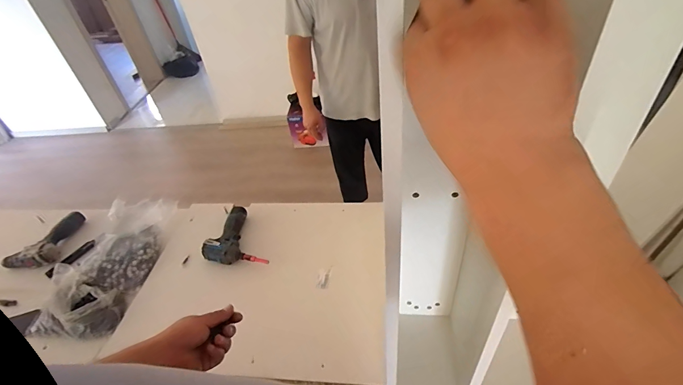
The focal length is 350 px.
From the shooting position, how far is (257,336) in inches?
34.29

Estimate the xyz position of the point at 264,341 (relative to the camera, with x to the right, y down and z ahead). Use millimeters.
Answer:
(-188, 364, 859)

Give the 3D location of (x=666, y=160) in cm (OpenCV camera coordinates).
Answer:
(139.6, -13.5, 150.9)

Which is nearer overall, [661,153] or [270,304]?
[270,304]

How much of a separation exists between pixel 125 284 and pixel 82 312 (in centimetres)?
12.7

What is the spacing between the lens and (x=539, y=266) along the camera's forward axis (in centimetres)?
18.6

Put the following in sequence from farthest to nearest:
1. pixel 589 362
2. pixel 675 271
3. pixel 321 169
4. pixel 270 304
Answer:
pixel 321 169, pixel 675 271, pixel 270 304, pixel 589 362

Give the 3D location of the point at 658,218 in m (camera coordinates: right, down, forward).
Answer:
(1.343, 0.109, 1.491)

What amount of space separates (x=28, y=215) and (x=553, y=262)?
6.348 ft

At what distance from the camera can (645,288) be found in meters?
0.164

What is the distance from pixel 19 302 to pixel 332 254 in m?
1.063

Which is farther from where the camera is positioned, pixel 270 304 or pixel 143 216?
pixel 143 216

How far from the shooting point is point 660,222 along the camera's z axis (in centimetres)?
148.3

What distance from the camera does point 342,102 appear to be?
5.093 feet

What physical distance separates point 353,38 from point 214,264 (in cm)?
96.6

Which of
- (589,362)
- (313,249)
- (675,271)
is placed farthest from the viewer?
(675,271)

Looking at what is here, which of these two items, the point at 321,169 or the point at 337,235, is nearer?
the point at 337,235

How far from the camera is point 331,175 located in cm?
269.7

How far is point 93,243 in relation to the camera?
121.6cm

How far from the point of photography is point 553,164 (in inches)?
7.28

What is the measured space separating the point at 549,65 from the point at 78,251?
1447mm

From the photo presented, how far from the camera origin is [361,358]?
0.791 metres

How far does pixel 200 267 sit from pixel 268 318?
0.325 metres
